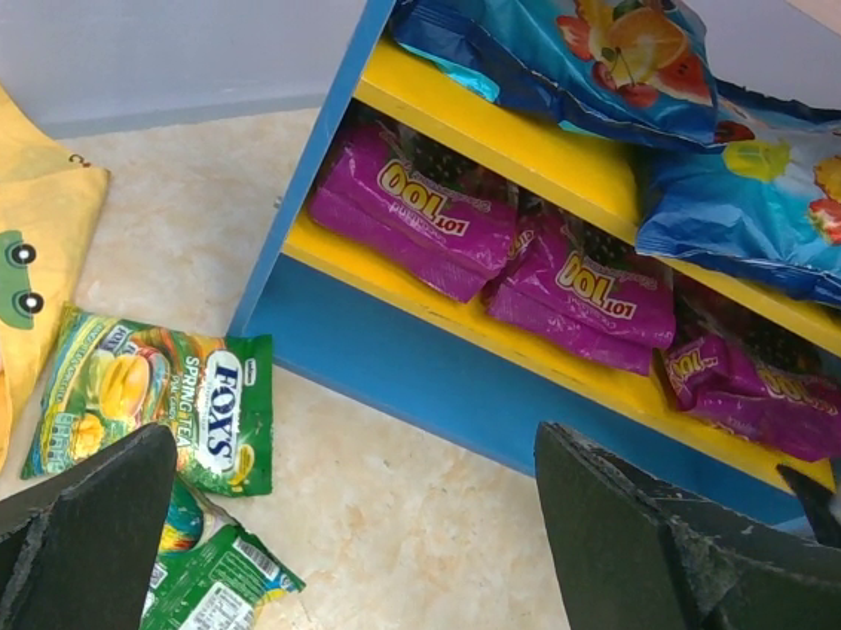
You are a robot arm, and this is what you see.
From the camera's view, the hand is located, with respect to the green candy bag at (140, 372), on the right.
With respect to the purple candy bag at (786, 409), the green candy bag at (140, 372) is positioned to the left in the frame.
